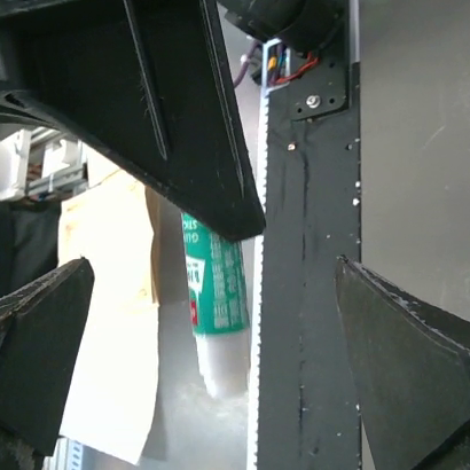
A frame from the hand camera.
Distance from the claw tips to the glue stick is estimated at 11 millimetres.
